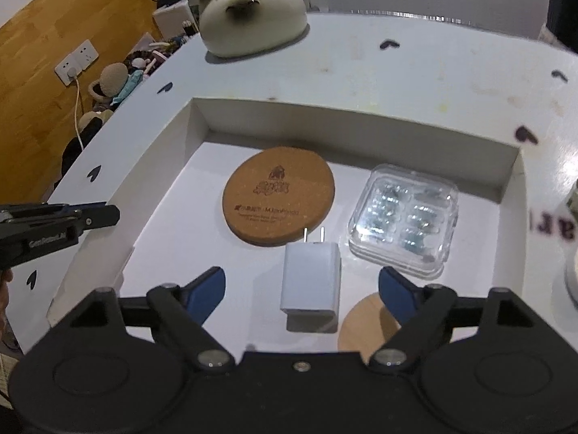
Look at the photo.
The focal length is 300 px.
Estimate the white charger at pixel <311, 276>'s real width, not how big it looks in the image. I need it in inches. 1.4 in
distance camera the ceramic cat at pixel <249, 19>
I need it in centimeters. 37.7 cm
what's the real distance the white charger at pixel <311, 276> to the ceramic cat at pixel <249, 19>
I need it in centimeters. 37.1 cm
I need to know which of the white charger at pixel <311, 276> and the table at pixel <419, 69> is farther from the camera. The table
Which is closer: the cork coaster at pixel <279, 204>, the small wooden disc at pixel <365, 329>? The small wooden disc
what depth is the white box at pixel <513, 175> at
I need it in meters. 0.188 m
